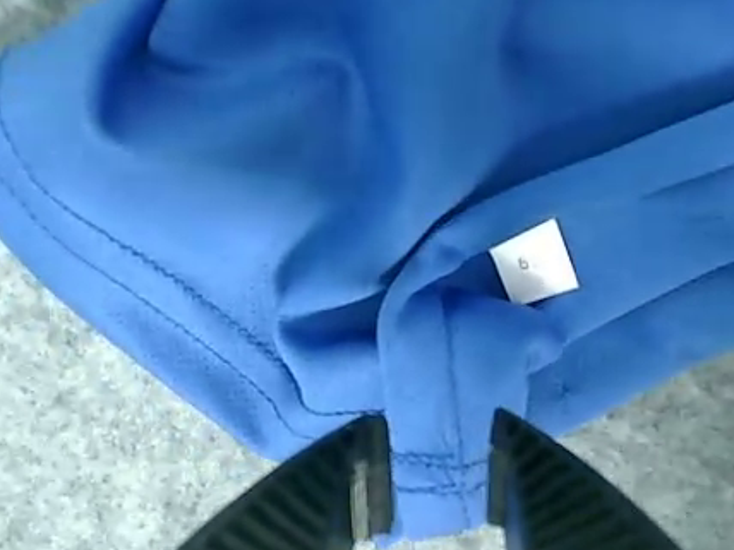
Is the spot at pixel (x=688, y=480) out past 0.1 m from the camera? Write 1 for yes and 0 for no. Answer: 1
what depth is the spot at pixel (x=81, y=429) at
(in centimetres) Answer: It's 18.1 cm away.
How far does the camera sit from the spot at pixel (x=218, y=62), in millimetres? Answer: The spot at pixel (x=218, y=62) sits about 127 mm away.
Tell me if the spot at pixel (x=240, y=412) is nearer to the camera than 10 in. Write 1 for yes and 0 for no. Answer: 1
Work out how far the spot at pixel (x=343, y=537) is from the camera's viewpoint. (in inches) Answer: That's 4.4 in.
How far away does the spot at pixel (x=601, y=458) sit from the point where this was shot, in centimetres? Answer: Depth: 17.9 cm.
